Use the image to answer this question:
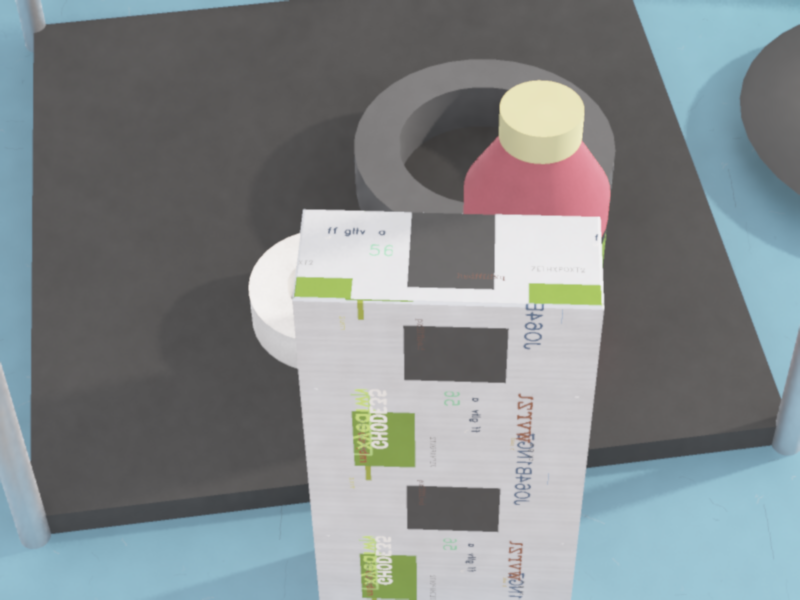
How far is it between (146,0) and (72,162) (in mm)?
137

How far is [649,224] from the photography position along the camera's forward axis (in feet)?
2.454

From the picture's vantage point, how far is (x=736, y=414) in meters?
0.677

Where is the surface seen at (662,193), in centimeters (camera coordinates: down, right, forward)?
(-4.8, 11.8, 76.1)

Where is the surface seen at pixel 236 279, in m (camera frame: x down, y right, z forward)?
(-0.009, -0.070, 0.729)

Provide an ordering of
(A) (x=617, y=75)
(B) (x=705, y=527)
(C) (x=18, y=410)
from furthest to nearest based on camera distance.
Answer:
(A) (x=617, y=75)
(C) (x=18, y=410)
(B) (x=705, y=527)

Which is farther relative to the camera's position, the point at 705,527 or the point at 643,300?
the point at 643,300

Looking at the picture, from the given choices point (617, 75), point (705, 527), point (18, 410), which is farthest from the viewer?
point (617, 75)

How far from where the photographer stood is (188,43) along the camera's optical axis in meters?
0.836

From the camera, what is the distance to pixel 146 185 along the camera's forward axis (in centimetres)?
76.9

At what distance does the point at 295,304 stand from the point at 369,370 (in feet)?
0.117

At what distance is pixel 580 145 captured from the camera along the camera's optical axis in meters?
0.616

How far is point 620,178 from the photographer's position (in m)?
0.768

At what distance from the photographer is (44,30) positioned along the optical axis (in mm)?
844

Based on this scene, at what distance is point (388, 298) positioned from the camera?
49.0cm

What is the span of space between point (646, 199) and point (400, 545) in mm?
244

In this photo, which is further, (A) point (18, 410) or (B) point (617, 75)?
(B) point (617, 75)

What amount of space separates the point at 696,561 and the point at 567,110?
0.592ft

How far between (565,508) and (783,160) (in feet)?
0.909

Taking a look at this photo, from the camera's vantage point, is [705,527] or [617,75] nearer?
[705,527]

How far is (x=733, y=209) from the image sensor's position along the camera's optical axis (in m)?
0.771

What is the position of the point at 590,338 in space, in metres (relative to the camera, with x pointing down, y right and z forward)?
(0.011, 0.056, 0.497)

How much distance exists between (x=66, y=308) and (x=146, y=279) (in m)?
0.036
